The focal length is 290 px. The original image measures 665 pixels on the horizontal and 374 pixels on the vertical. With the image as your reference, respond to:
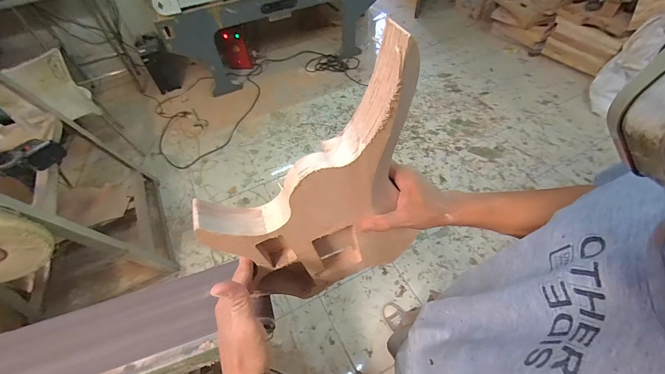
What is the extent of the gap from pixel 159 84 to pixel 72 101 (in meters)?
0.856

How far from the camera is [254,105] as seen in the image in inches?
90.56

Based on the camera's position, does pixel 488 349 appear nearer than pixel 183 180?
Yes

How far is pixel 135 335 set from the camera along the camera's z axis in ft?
1.351

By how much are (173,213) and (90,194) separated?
39.7 cm

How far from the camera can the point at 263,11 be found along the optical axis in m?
2.092

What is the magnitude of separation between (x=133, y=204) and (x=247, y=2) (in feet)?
4.824

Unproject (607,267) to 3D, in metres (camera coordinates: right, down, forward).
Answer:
(0.180, 0.053, 0.192)

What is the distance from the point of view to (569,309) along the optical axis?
0.701ft

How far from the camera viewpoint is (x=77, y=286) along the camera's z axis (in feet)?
4.707

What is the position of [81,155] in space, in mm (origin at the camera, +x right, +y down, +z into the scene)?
(-1700, -215, 2003)

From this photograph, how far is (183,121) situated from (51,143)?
113.4 centimetres

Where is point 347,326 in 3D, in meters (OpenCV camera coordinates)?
(0.066, 0.616, 1.297)

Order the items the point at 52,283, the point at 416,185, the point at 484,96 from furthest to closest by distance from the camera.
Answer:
1. the point at 484,96
2. the point at 52,283
3. the point at 416,185

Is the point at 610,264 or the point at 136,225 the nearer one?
the point at 610,264

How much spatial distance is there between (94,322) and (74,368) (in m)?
0.058

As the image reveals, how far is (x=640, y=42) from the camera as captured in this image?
72.48 inches

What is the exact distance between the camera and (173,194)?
5.814ft

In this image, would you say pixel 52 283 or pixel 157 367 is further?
pixel 52 283

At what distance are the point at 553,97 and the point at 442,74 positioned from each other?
2.644ft

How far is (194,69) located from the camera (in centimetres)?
240.8

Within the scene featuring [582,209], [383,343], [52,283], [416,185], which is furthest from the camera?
[52,283]

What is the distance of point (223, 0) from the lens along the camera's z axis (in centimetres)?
192.2
